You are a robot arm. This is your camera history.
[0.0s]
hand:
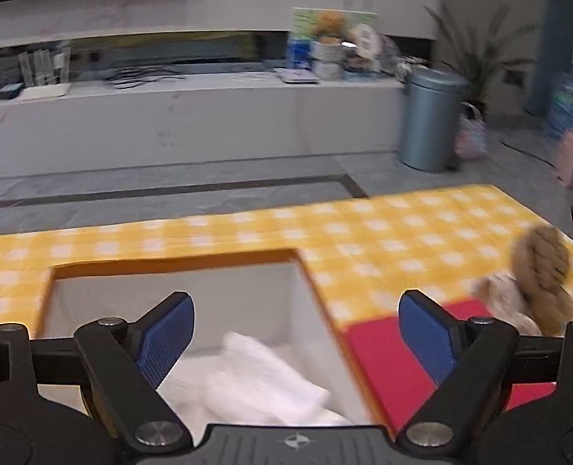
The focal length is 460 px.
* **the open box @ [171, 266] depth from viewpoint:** 0.4 m
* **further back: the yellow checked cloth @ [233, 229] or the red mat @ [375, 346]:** the yellow checked cloth
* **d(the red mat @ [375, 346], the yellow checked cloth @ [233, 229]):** 0.4 m
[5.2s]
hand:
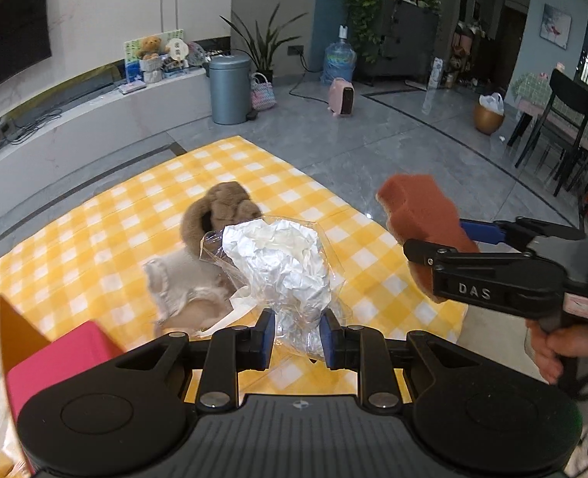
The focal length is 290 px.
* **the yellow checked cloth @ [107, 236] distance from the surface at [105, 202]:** 0.1 m
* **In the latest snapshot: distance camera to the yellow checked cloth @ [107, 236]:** 0.4 m
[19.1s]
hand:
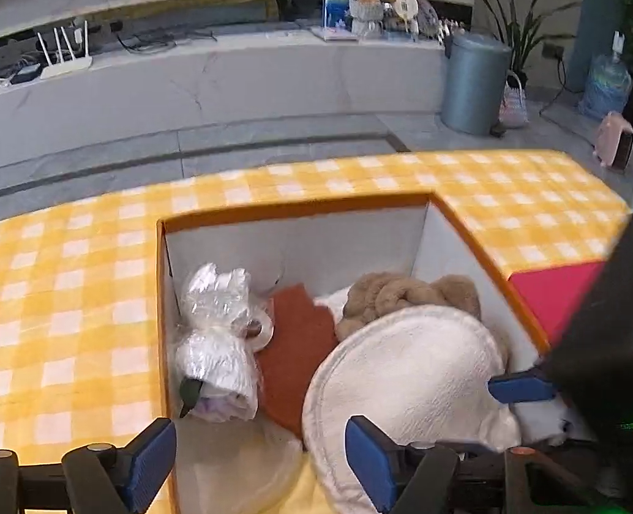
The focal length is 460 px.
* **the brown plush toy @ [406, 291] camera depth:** 0.3 m
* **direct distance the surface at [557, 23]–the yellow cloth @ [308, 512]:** 2.6 m
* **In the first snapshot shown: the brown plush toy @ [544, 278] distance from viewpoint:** 0.4 m
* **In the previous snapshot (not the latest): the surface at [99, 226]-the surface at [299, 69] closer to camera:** the surface at [99, 226]
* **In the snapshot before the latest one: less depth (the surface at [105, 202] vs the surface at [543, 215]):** the surface at [105, 202]
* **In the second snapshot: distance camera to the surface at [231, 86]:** 1.4 m
